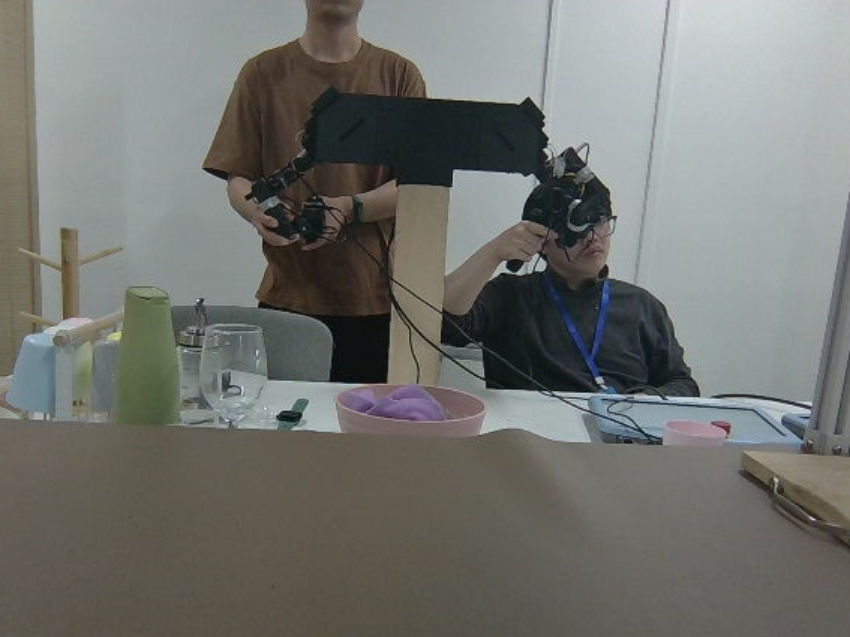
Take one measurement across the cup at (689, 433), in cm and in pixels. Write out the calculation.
Real size ~ 8.1 cm
Edge pixels: (663, 433), (726, 433)
Size in the image = 726 - 663 = 63 px
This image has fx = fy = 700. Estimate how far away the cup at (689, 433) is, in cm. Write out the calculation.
Depth = focal length * real size / size in the image = 700 * 8.1 / 63 = 90.0 cm
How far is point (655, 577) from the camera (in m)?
0.46
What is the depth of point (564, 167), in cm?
130.7
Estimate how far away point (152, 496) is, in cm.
53.9
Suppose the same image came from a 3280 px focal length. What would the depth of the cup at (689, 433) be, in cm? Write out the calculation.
Depth = focal length * real size / size in the image = 3280 * 8.1 / 63 = 421.7 cm
